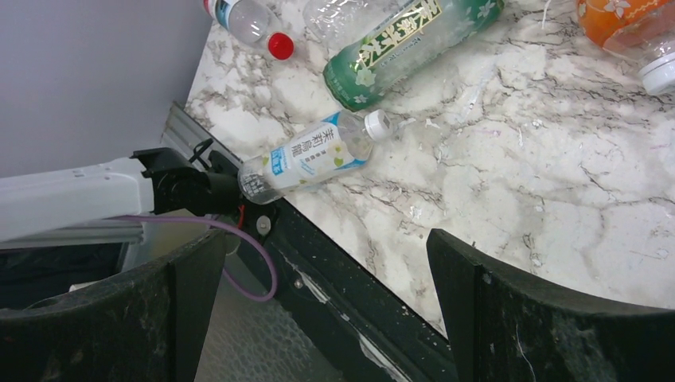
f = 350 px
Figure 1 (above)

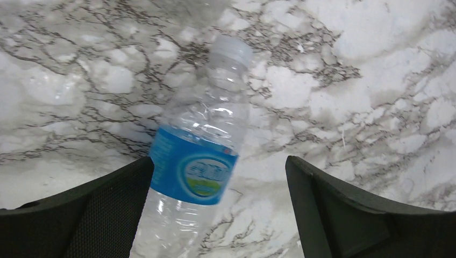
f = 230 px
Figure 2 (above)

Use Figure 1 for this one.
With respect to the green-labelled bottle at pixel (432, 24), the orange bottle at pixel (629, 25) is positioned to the right in the frame.
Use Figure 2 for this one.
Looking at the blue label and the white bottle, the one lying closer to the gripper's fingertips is the blue label.
